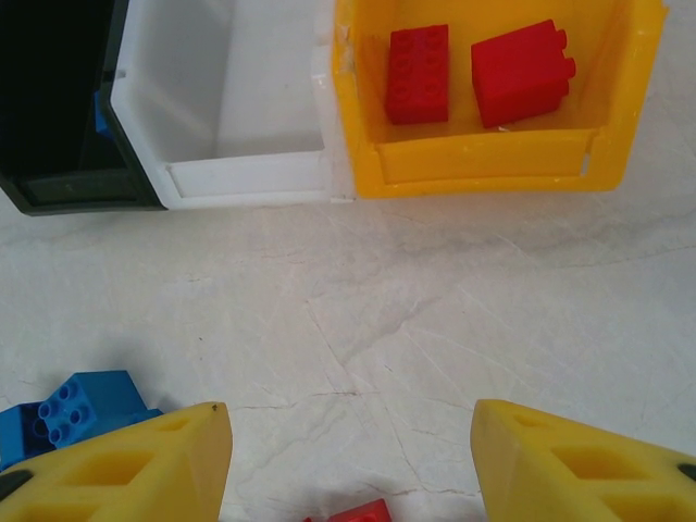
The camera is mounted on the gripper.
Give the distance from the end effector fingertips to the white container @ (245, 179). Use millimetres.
167 millimeters
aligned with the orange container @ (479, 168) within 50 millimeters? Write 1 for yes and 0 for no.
0
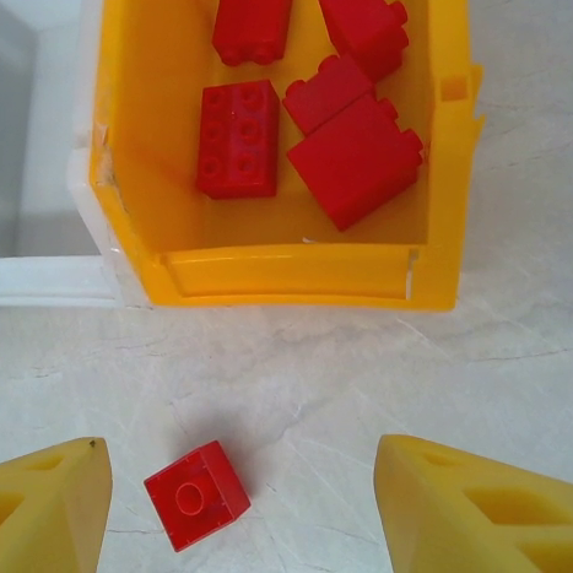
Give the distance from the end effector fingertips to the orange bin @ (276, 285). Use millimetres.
99 millimeters
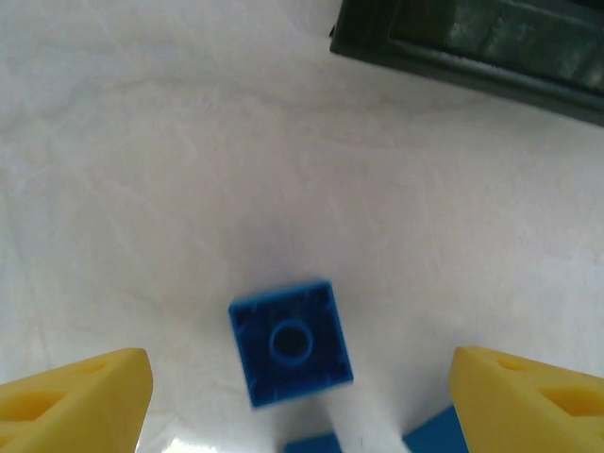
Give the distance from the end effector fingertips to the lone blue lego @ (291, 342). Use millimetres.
21 millimeters
